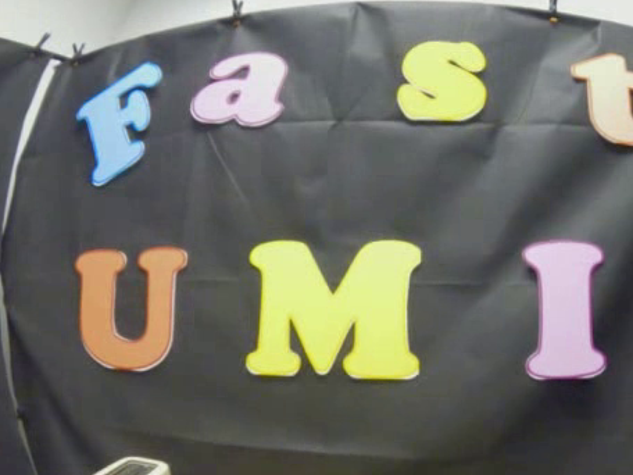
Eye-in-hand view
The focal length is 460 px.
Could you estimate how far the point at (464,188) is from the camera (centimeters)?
91.3 centimeters

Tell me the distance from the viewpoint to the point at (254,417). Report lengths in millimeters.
874 millimeters

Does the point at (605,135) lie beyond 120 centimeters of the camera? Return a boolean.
False

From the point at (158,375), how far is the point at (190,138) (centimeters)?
62.3 centimeters

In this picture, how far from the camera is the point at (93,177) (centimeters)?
107.2 centimeters

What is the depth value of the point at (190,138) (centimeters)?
106.1 centimeters

